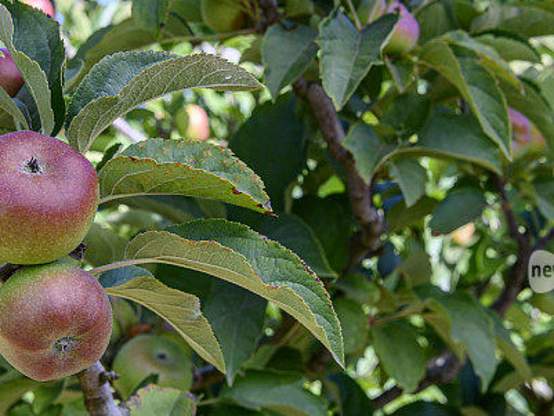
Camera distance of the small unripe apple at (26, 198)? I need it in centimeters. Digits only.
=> 53.6
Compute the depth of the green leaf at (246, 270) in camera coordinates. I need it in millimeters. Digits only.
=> 557
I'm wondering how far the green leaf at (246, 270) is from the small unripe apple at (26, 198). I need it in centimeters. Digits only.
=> 9.9
